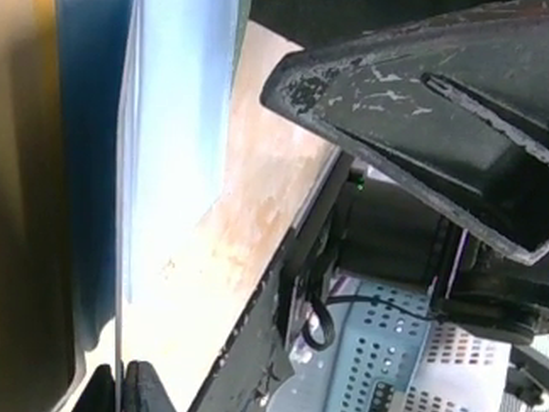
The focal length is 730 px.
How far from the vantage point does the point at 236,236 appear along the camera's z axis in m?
0.281

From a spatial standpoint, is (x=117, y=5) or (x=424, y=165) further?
(x=424, y=165)

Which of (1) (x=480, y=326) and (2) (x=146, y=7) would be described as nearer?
(2) (x=146, y=7)

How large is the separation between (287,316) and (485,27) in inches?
9.78

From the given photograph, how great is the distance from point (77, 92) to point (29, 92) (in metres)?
0.014

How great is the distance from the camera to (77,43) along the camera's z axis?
0.112 metres

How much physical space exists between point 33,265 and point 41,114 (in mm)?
24

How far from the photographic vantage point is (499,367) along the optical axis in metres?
0.793

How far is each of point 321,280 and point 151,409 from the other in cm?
32.0

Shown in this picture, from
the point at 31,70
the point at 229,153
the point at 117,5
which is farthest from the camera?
the point at 229,153

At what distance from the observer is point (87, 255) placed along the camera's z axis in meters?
0.132

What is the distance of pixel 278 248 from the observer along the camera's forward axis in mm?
374

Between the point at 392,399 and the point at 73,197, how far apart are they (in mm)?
769

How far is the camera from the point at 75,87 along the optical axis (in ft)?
0.374

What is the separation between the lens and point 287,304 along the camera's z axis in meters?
0.394

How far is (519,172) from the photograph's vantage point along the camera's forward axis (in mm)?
201

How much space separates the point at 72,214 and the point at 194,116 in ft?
0.176

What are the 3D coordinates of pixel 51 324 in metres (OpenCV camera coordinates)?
(-0.039, 0.021, 0.124)

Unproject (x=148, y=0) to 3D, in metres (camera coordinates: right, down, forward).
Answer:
(-0.023, -0.036, 0.132)

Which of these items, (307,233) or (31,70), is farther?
(307,233)

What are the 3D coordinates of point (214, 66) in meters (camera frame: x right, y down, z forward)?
(-0.014, -0.031, 0.172)

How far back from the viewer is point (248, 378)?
14.37 inches

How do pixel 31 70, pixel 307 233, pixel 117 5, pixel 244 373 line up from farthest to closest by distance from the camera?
pixel 307 233
pixel 244 373
pixel 117 5
pixel 31 70
